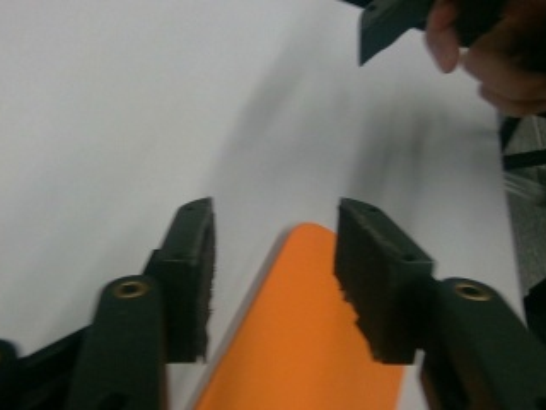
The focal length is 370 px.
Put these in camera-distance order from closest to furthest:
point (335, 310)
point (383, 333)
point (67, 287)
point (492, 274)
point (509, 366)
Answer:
point (509, 366) → point (383, 333) → point (67, 287) → point (335, 310) → point (492, 274)

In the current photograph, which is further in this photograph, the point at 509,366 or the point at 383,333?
the point at 383,333

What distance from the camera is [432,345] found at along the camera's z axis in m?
0.073

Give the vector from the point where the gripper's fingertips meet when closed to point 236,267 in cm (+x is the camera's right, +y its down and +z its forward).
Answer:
(-2.0, 2.5, 7.3)

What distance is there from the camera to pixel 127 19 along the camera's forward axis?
0.272m

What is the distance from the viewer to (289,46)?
309 millimetres

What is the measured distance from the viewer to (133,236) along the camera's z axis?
179 mm

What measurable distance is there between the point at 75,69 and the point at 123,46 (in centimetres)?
4.1

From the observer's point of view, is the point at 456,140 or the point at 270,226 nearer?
the point at 270,226

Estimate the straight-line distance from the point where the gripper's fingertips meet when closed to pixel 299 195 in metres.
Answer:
0.113

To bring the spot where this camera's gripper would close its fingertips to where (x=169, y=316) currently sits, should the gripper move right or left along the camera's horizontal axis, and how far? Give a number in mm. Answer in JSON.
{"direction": "left", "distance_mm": 22}

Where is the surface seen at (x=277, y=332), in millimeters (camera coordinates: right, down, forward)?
(2, 58, 168)

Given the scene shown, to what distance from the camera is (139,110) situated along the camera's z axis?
0.740ft

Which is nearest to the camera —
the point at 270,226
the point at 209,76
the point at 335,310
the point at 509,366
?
the point at 509,366

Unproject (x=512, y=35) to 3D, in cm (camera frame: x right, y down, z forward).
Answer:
(12.7, -9.0, 20.6)

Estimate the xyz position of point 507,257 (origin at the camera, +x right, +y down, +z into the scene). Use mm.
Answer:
(147, 33, 244)

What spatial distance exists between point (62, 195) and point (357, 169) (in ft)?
0.586

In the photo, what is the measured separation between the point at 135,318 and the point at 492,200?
27.6cm

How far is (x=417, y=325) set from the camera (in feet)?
0.256

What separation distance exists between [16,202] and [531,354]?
0.200 m

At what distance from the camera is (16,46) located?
0.742ft

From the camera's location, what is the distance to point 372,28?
15.0 cm

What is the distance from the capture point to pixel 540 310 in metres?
0.455

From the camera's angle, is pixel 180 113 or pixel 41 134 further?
pixel 180 113

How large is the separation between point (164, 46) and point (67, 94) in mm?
83

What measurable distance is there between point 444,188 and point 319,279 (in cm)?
12.8

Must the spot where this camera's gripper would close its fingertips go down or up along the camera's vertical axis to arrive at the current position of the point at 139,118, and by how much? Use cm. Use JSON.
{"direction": "up", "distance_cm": 6.0}
